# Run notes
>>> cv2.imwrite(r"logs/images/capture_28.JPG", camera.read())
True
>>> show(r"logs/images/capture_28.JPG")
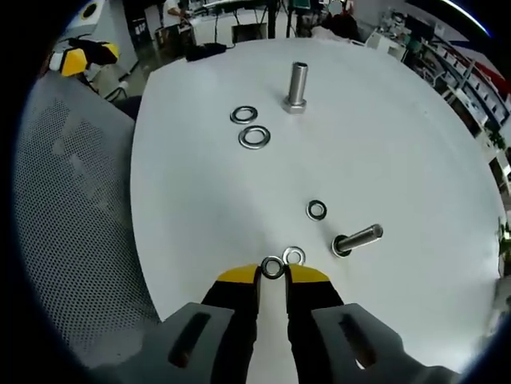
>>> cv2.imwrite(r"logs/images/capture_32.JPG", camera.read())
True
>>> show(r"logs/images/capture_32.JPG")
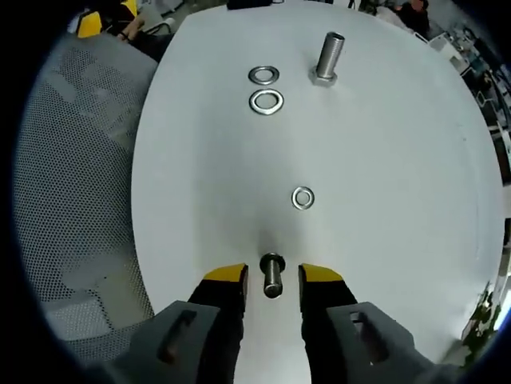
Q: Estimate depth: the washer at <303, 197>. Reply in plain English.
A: Roughly 14.3cm.
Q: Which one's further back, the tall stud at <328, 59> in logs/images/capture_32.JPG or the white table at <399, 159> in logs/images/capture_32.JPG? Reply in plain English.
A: The white table is more distant.
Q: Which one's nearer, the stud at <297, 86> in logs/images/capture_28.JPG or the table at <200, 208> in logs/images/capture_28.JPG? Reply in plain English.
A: The table.
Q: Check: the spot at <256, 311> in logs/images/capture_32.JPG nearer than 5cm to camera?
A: nope
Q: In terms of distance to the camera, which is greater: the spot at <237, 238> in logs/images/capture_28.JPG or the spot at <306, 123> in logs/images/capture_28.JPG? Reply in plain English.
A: The spot at <306, 123> in logs/images/capture_28.JPG sits farther back.
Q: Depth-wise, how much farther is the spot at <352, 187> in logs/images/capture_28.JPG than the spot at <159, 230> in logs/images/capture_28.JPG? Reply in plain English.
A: Depth difference is 2.2cm.
